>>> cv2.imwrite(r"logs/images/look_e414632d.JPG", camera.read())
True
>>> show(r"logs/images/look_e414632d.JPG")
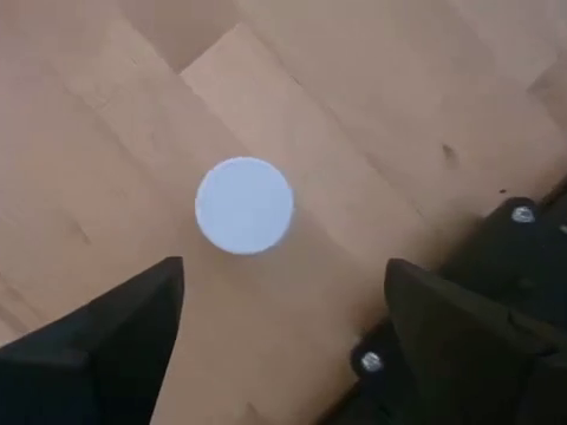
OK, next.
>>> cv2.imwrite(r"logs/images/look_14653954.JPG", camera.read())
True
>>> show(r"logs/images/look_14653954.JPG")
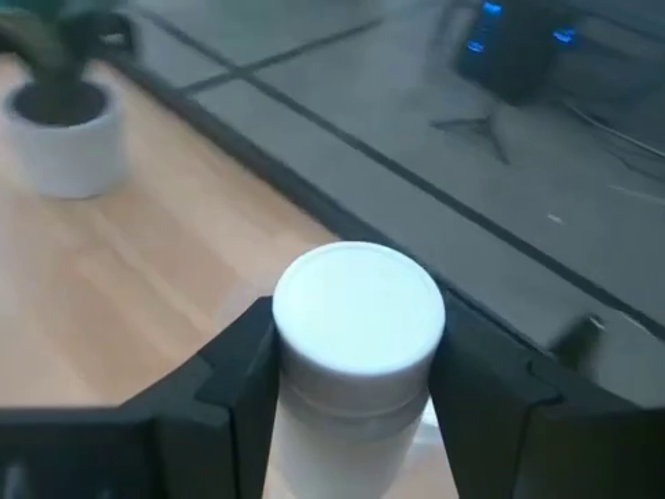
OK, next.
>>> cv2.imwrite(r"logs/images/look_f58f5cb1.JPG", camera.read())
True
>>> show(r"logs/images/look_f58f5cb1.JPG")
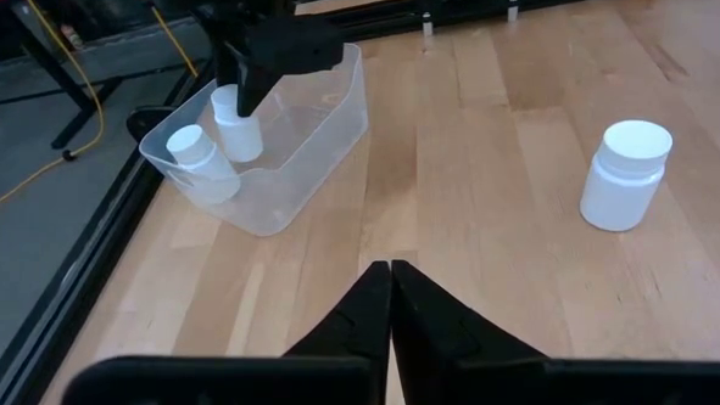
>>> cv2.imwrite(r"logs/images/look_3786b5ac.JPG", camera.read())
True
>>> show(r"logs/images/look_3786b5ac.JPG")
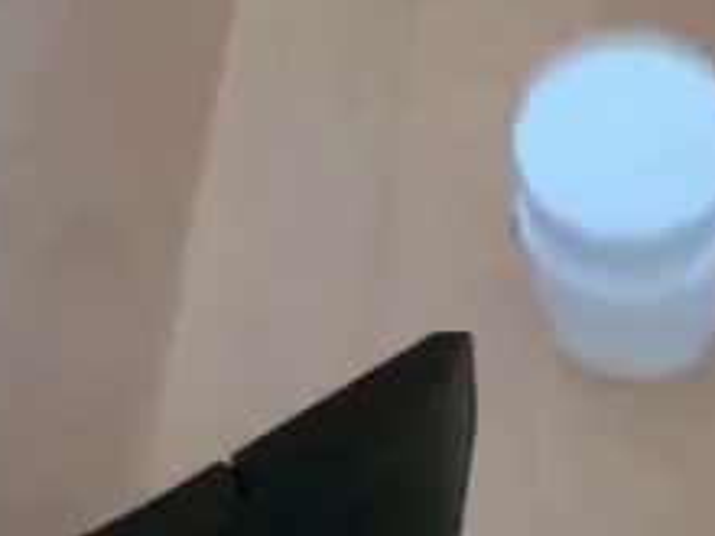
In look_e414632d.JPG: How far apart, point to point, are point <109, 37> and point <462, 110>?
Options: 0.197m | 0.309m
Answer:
0.197m
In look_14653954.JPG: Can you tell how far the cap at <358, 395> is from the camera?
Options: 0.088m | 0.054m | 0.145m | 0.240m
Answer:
0.088m
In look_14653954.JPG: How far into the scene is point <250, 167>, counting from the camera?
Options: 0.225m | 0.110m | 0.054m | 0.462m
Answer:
0.462m
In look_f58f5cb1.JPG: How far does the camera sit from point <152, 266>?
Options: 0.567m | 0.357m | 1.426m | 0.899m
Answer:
0.357m
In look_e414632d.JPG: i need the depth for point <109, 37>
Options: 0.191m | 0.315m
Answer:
0.191m
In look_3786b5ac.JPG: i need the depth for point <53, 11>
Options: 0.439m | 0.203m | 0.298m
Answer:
0.298m
